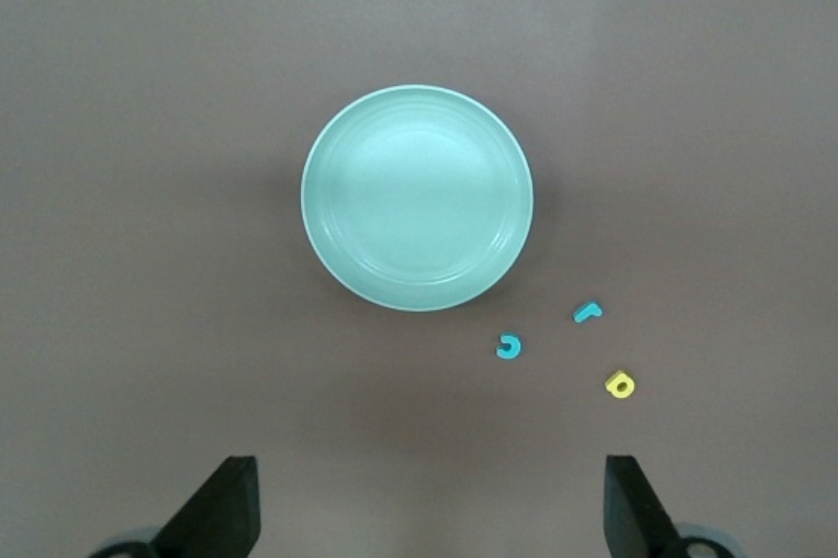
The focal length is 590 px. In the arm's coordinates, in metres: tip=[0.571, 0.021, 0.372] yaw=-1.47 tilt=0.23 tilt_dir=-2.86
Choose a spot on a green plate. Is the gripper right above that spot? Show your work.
Green plate: at (416, 183)
Spot straight below the gripper: (439, 187)
Offset right in the image ≈ -0.021 m
Offset up in the image ≈ 0.004 m
Image right, in the arm's axes = (cos(yaw), sin(yaw)) = (cos(-1.47), sin(-1.47)) = (0.101, -0.995)
Image up, in the arm's axes = (-sin(yaw), cos(yaw)) = (0.995, 0.101)
Move = offset right · image right + offset up · image up = -0.021 · (0.101, -0.995) + 0.004 · (0.995, 0.101) = (0.002, 0.021) m
Goal = tip + move = (0.571, 0.021) + (0.002, 0.021) = (0.573, 0.042) m
Distance to move = √(0.002² + 0.021²) = 0.021 m
Lined up (within 0.02 m)? 0.021 ≥ 0.02, so no
